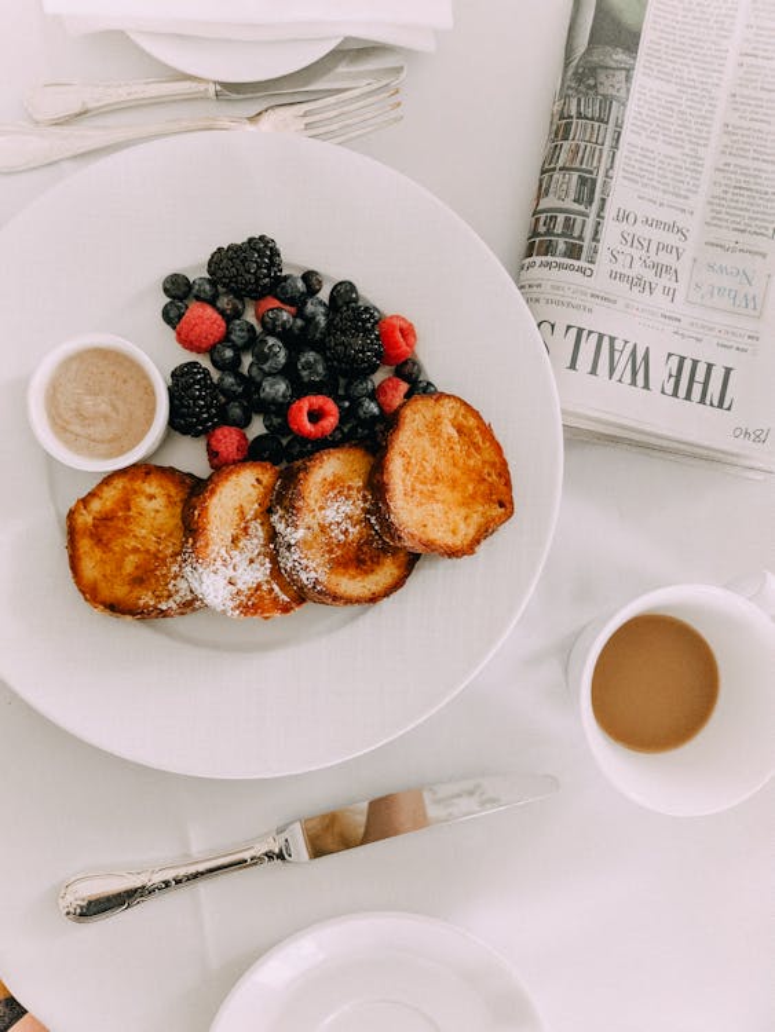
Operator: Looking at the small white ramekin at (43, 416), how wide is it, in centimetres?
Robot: ~6.3cm
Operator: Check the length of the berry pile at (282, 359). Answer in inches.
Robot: ~4.9in
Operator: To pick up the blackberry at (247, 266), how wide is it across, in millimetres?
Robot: ~25mm
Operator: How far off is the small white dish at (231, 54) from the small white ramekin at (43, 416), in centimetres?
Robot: ~18.7cm
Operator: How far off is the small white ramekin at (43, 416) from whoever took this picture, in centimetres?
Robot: ~58.4cm
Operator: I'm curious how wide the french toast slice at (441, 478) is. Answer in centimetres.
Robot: ~6.2cm
